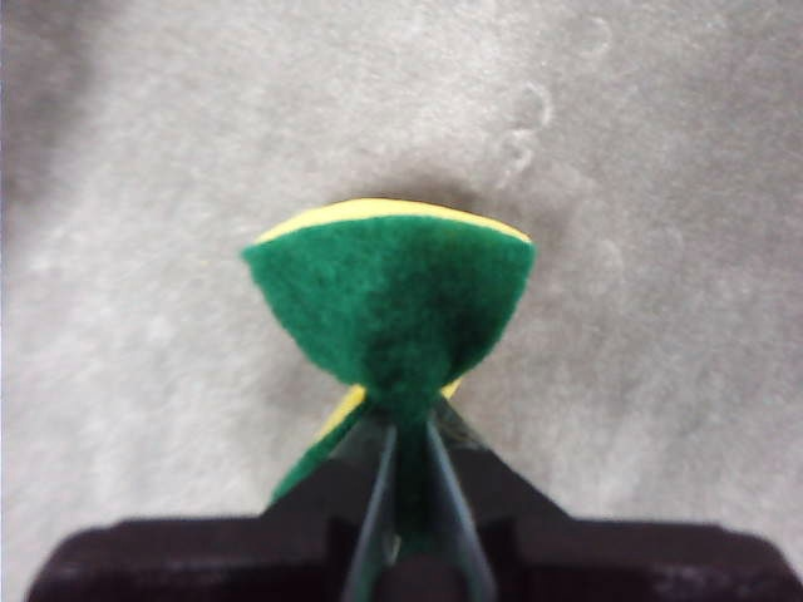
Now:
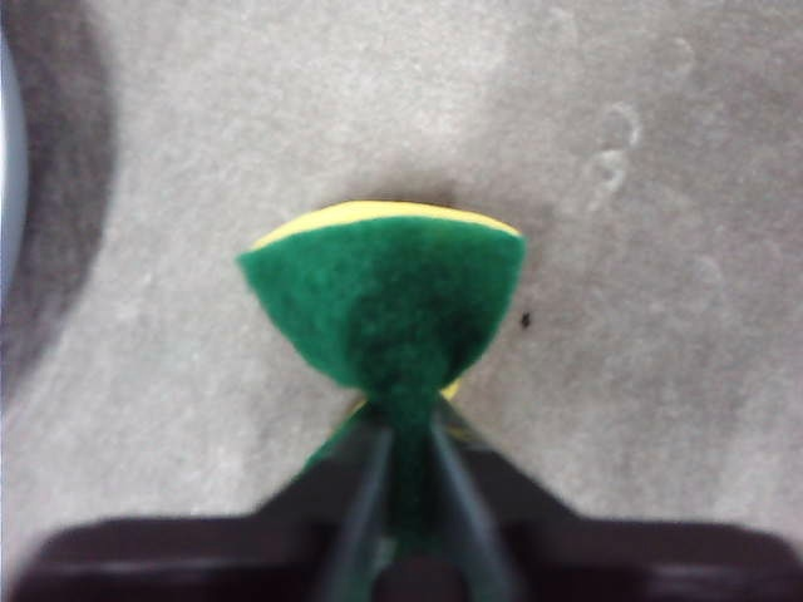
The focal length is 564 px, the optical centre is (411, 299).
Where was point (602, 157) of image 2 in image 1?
[513, 136]
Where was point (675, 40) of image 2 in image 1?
[594, 20]
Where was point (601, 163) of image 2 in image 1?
[511, 142]
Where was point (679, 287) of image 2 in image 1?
[580, 270]
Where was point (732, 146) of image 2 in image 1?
[642, 130]
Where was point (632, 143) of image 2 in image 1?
[544, 123]
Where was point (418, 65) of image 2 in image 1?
[335, 32]
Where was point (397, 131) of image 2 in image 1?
[311, 97]
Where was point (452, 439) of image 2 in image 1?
on the gripper
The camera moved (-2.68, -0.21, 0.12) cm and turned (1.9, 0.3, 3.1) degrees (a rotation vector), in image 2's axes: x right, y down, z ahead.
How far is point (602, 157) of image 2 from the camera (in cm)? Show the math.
Match in image 1: (513, 136)
Lens distortion: small
With the camera's turn undone = (513, 136) rotated by (-1.9, -0.3, -3.1) degrees = (501, 151)
Parallax in x = 501 - 602 = -101 px
Pixels from centre = 501 - 411 = 90 px
Depth = (focal length * move right - pixels from centre * move ahead) / parallax = (564 * (-2.68) - 90 * 0.12) / (-101) = (-1511.52 - 10.8) / (-101) = -1522.32 / (-101) = 15.1 cm
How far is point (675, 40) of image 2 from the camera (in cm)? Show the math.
Match in image 1: (594, 20)
Lens distortion: small
With the camera's turn undone = (594, 20) rotated by (-1.9, -0.3, -3.1) degrees = (573, 34)
Parallax in x = 573 - 675 = -102 px
Pixels from centre = 573 - 411 = 162 px
Depth = (focal length * move right - pixels from centre * move ahead) / parallax = (564 * (-2.68) - 162 * 0.12) / (-102) = (-1511.52 - 19.44) / (-102) = -1530.96 / (-102) = 15.0 cm
